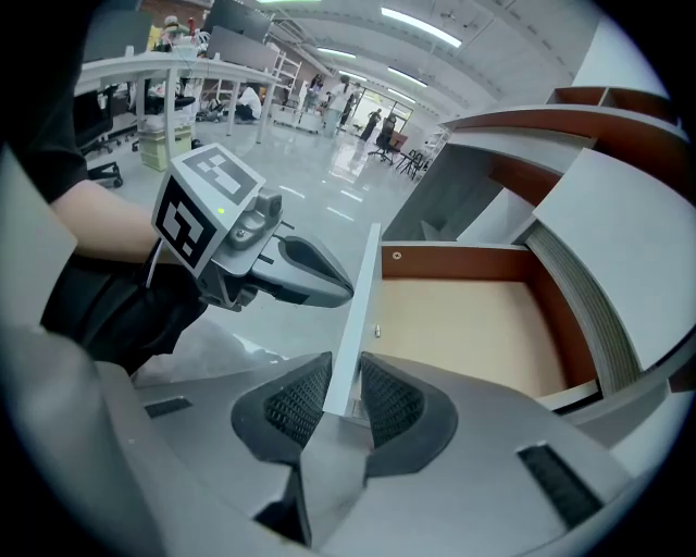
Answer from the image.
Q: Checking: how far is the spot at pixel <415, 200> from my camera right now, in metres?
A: about 0.719m
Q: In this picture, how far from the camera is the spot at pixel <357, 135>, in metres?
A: about 3.623m
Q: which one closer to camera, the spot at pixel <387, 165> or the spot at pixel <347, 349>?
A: the spot at pixel <347, 349>
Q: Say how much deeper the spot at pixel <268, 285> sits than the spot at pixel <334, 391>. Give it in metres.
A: about 0.051m
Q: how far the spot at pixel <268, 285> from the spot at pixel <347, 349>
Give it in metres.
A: about 0.093m
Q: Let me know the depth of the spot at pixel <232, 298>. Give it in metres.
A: about 0.145m
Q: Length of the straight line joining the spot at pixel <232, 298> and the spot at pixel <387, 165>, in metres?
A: about 4.026m
